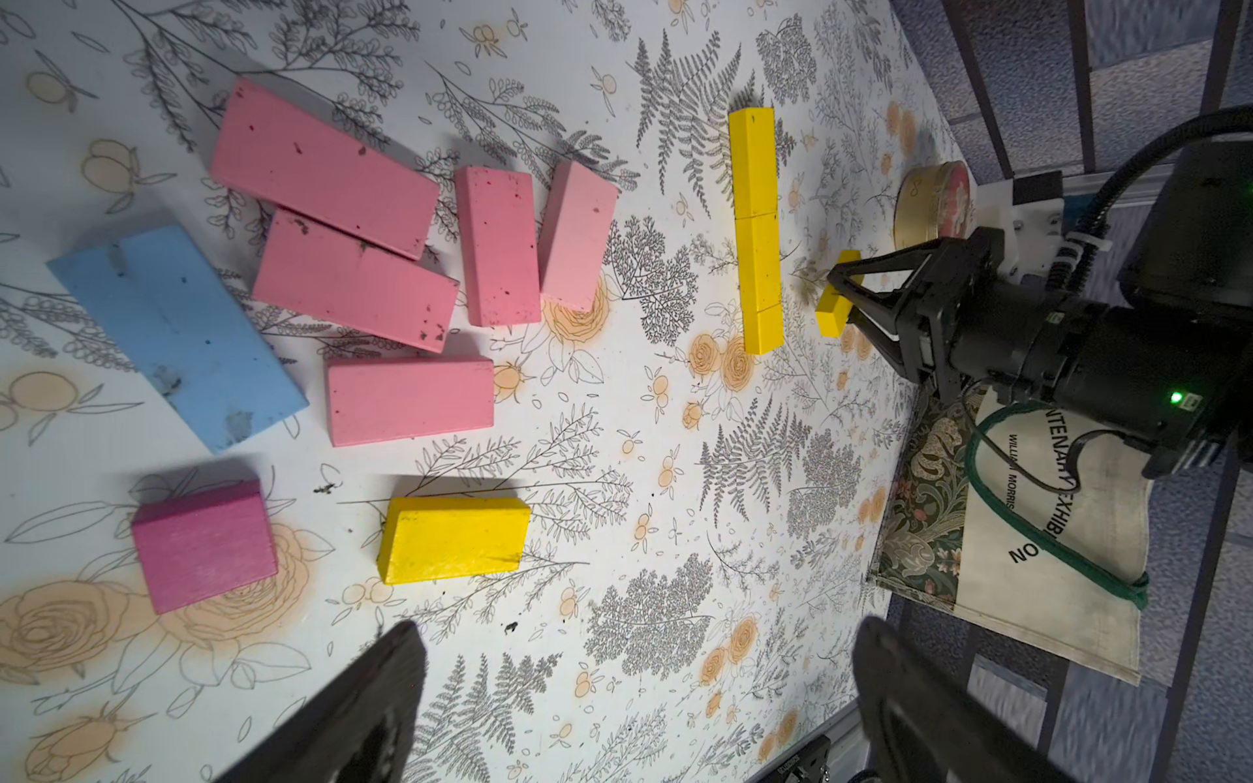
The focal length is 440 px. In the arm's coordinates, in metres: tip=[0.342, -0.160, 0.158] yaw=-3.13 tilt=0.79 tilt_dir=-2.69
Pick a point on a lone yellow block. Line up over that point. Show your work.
Lone yellow block: at (455, 539)
Going straight down, the gripper lands at: (426, 471)
Offset right in the image ≈ 0.006 m
Offset up in the image ≈ -0.027 m
Image right, in the arm's axes = (cos(yaw), sin(yaw)) = (cos(-3.13), sin(-3.13)) = (-1.000, -0.012)
Image up, in the arm's axes = (-sin(yaw), cos(yaw)) = (0.012, -1.000)
Move = offset right × image right + offset up × image up = 0.006 × (-1.000, -0.012) + (-0.027) × (0.012, -1.000) = (-0.006, 0.027) m
Target = tip + move = (0.342, -0.160) + (-0.006, 0.027) = (0.336, -0.133) m
Distance to move = √((-0.006)² + 0.027²) = 0.028 m
Lined up before the move (within 0.02 m)? 0.028 ≥ 0.02, so no
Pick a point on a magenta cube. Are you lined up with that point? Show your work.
Magenta cube: at (203, 543)
Going straight down, the gripper lands at: (426, 471)
Offset right in the image ≈ -0.071 m
Offset up in the image ≈ -0.002 m
Image right, in the arm's axes = (cos(yaw), sin(yaw)) = (cos(-3.13), sin(-3.13)) = (-1.000, -0.012)
Image up, in the arm's axes = (-sin(yaw), cos(yaw)) = (0.012, -1.000)
Move = offset right × image right + offset up × image up = -0.071 × (-1.000, -0.012) + (-0.002) × (0.012, -1.000) = (0.071, 0.003) m
Target = tip + move = (0.342, -0.160) + (0.071, 0.003) = (0.413, -0.157) m
Distance to move = √(0.071² + 0.003²) = 0.071 m
Lined up (within 0.02 m)? 0.071 ≥ 0.02, so no
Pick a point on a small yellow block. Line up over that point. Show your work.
Small yellow block: at (836, 311)
Going straight down, the gripper lands at: (426, 471)
Offset right in the image ≈ 0.291 m
Offset up in the image ≈ 0.064 m
Image right, in the arm's axes = (cos(yaw), sin(yaw)) = (cos(-3.13), sin(-3.13)) = (-1.000, -0.012)
Image up, in the arm's axes = (-sin(yaw), cos(yaw)) = (0.012, -1.000)
Move = offset right × image right + offset up × image up = 0.291 × (-1.000, -0.012) + 0.064 × (0.012, -1.000) = (-0.290, -0.067) m
Target = tip + move = (0.342, -0.160) + (-0.290, -0.067) = (0.052, -0.227) m
Distance to move = √((-0.290)² + (-0.067)²) = 0.298 m
Lined up before the move (within 0.02 m)? 0.298 ≥ 0.02, so no
